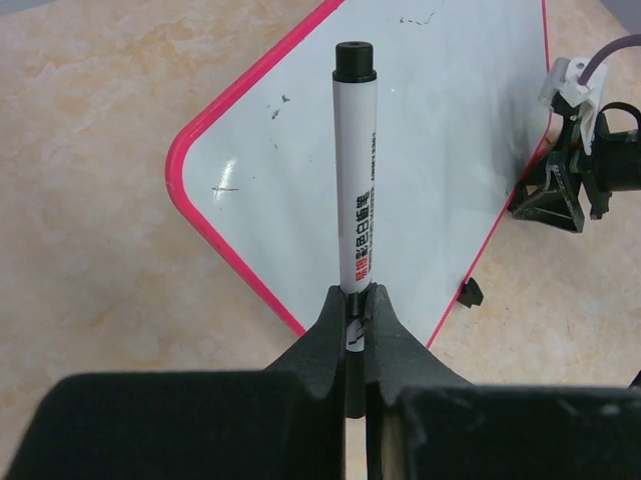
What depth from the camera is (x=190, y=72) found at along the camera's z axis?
47.4 cm

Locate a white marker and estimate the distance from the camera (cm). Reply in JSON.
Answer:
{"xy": [357, 170], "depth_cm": 10.7}

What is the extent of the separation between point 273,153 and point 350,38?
8.1 centimetres

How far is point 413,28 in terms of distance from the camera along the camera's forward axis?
275mm

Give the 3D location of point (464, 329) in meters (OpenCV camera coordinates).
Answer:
(0.152, 0.094, 0.444)

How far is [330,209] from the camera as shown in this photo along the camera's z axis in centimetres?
25.2

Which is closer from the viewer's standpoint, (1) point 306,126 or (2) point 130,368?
(1) point 306,126

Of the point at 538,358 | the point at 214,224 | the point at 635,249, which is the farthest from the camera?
the point at 635,249

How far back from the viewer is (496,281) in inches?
18.47

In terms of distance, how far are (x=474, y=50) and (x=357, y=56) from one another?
11.37 inches

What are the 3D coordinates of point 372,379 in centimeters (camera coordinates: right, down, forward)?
(0.9, 2.5, 7.5)

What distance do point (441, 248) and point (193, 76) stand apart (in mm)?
318

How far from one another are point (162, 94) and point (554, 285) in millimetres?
481

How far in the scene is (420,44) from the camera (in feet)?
0.925

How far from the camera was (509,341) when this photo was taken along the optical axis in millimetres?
449

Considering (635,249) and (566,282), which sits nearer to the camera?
(566,282)

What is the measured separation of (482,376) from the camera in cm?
43.1

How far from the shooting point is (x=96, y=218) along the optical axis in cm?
40.7
